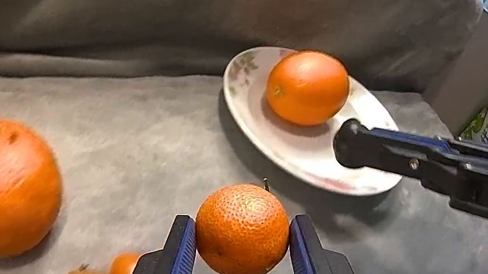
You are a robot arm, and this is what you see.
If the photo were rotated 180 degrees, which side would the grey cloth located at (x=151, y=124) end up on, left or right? right
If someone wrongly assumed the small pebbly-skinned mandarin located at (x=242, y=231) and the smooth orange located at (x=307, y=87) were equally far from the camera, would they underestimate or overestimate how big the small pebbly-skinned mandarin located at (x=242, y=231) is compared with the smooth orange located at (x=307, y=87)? overestimate
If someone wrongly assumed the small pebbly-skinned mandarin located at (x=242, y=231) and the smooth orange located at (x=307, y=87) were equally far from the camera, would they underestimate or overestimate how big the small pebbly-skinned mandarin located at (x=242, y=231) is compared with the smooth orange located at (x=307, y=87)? overestimate
